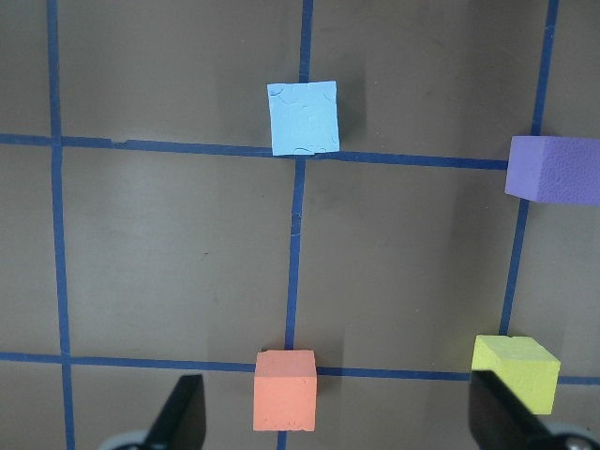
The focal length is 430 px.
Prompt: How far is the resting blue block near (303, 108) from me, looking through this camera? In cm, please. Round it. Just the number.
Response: 38

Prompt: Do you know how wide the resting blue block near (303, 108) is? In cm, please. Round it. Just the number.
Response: 6

